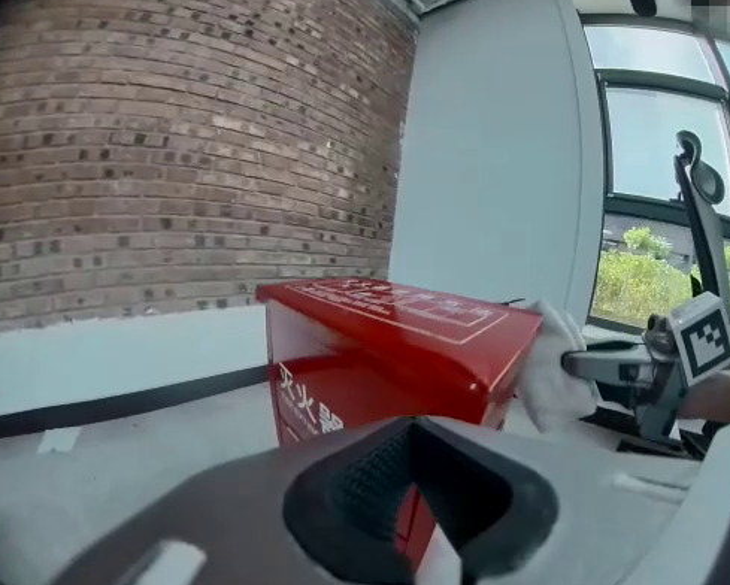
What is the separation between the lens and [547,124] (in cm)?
70.1

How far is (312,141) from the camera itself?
3.231 feet

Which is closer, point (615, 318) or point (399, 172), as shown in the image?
point (615, 318)

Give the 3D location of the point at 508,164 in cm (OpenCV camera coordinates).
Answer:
(65.7, -63.2, 86.9)

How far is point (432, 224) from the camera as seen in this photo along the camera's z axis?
1.220 meters

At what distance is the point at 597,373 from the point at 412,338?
0.715 ft

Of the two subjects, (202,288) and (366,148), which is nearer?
(202,288)

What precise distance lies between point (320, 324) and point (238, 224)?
881mm

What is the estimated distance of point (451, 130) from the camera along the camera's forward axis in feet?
3.549

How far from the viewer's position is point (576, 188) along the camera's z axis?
649mm

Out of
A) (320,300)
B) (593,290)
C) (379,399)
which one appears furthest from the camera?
(593,290)

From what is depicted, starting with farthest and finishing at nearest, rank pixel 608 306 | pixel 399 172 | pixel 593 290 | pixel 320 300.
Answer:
pixel 399 172, pixel 608 306, pixel 593 290, pixel 320 300

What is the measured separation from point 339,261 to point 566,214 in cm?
111.4

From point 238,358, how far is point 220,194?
658 mm

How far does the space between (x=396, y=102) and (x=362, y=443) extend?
1.747 m

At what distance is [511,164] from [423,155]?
553mm

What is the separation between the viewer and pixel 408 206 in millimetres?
1343

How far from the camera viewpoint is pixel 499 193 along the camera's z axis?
91.7 cm

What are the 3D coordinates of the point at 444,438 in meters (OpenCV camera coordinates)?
(0.031, 0.061, 0.079)

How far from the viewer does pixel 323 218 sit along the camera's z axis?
3.666 feet

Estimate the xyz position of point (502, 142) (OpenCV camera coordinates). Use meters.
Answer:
(0.642, -0.764, 0.877)

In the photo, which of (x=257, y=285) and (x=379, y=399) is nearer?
(x=379, y=399)

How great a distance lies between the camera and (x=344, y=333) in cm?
16.8
